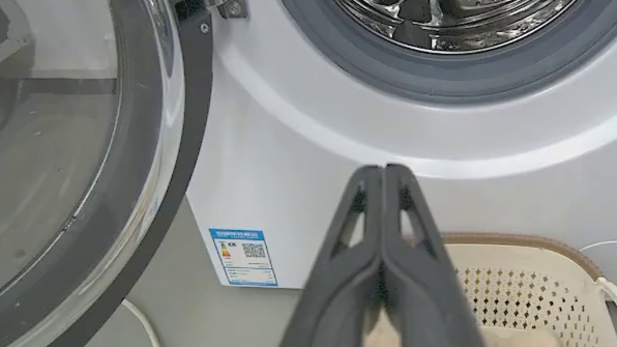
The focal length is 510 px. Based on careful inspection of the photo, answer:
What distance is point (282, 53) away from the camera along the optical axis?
495 mm

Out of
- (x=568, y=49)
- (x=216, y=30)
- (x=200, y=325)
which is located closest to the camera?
(x=568, y=49)

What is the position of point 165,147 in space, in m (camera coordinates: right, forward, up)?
(-0.089, 0.337, 0.016)

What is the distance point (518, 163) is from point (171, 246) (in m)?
0.567

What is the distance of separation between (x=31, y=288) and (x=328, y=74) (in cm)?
29.5

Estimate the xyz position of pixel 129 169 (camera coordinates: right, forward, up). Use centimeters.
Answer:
(-11.9, 36.8, 0.3)

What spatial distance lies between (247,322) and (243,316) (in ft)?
0.043

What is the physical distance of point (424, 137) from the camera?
0.517 m

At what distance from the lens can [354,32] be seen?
48.2 centimetres

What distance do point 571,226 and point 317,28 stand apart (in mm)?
349

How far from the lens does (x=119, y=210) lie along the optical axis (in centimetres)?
35.6

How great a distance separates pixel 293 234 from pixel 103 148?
0.288 m

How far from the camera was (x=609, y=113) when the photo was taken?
44.8 cm

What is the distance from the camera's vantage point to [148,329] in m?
0.732

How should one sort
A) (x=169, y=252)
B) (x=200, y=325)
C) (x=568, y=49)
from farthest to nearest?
(x=169, y=252) → (x=200, y=325) → (x=568, y=49)

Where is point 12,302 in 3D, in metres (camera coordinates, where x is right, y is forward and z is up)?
(-0.184, 0.352, -0.081)

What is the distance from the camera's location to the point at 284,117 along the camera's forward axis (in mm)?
524

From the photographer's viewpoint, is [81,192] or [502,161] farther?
[502,161]

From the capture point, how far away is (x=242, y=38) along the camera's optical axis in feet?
1.620

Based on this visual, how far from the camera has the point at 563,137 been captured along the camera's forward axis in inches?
18.73

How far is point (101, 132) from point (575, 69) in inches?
15.60

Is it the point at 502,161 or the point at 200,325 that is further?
the point at 200,325

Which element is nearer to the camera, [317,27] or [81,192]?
[81,192]
